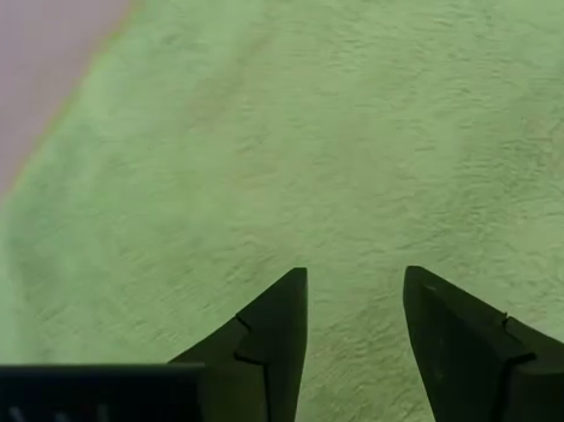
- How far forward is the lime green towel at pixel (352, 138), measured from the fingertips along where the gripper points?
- 2.0 inches
